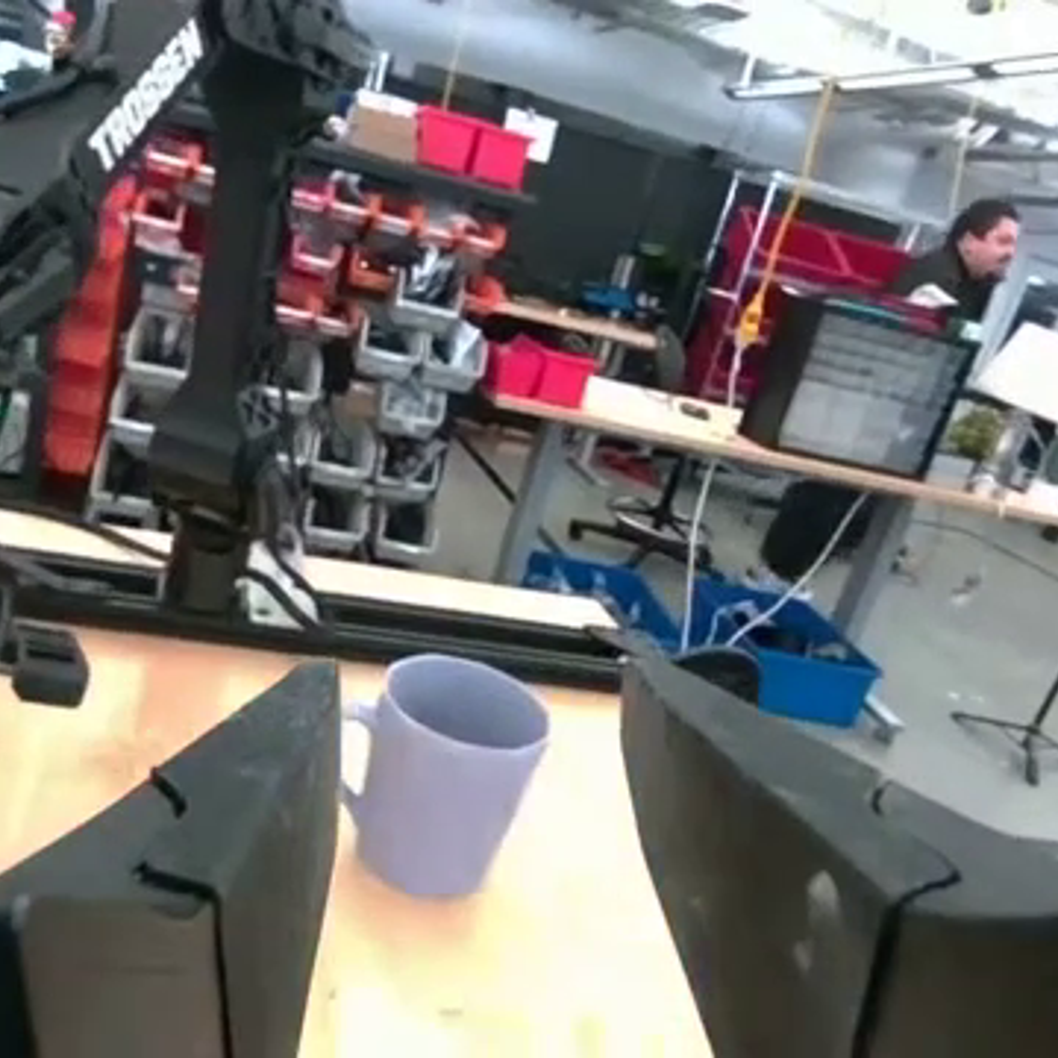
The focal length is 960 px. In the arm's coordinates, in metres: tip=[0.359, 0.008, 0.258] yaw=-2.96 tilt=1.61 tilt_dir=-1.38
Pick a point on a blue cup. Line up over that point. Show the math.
Blue cup: at (456, 709)
Where the gripper would land: below the picture
Error right in the picture ~ 0.065 m
Error up in the picture ~ 0.350 m
Picture right, in the arm's axes = (cos(yaw), sin(yaw)) = (cos(-2.96), sin(-2.96)) = (-0.984, -0.181)
Picture up, in the arm's axes = (-sin(yaw), cos(yaw)) = (0.181, -0.984)
Move = error right * picture right + error up * picture up = 0.065 * (-0.984, -0.181) + 0.350 * (0.181, -0.984) = (-0.001, -0.356) m
New position = tip + move = (0.359, 0.008) + (-0.001, -0.356) = (0.358, -0.348) m
Length of the move = sqrt((-0.001)**2 + (-0.356)**2) = 0.356 m
Lined up to begin with (within 0.02 m)? 0.356 >= 0.02, so no
